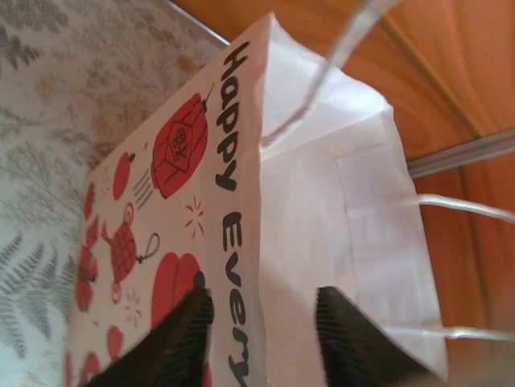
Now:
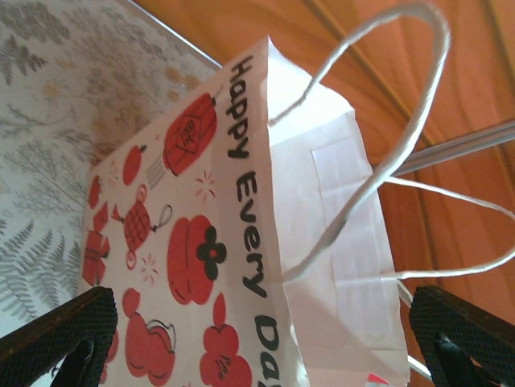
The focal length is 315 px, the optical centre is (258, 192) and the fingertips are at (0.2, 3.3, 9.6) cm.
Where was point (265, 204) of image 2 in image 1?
[250, 264]
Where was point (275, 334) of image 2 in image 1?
out of view
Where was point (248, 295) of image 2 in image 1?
[233, 383]
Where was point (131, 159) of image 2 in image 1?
[121, 168]
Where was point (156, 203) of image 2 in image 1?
[143, 229]
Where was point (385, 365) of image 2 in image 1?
out of view
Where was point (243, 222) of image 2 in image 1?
[228, 281]
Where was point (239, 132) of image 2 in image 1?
[228, 152]
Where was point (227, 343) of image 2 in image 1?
out of view
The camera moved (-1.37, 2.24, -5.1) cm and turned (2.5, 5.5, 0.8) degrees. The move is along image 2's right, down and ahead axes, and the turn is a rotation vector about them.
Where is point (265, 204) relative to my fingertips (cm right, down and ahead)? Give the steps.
Same point in image 1: (250, 264)
Lens distortion: small
With the camera's turn undone = (250, 264) rotated by (-2.5, -5.5, -0.8) degrees = (220, 280)
Shift in y = 280 - 204 = 76 px
Pixels from centre = 280 - 192 = 88 px
Depth = (focal length · move down - pixels from centre · move ahead) / shift = (315 · 2.24 - 88 · (-5.1)) / 76 = (705.6 - (-448.8)) / 76 = 1154.4 / 76 = 15.2 cm
Right of the camera = (x - centre x) · depth / focal length = (265 - 258) · 15.2 / 315 = 0.3 cm
Down from the camera = (y - centre y) · depth / focal length = (204 - 192) · 15.2 / 315 = 0.6 cm
Offset = (right, down, depth) - fingertips = (0.3, 0.6, 15.2) - (0.2, 3.3, 9.6) = (0.1, -2.7, 5.6) cm
Between the fingers? no
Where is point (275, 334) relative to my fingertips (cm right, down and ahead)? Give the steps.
Same point in image 1: out of view, so can't triangulate
Depth ≈ 14.1 cm
Right of the camera = (x - centre x) · depth / focal length = (275 - 258) · 14.1 / 315 = 0.8 cm
Down from the camera = (y - centre y) · depth / focal length = (334 - 192) · 14.1 / 315 = 6.4 cm
Offset = (right, down, depth) - fingertips = (0.8, 6.4, 14.1) - (0.2, 3.3, 9.6) = (0.6, 3.1, 4.5) cm
Between the fingers? no
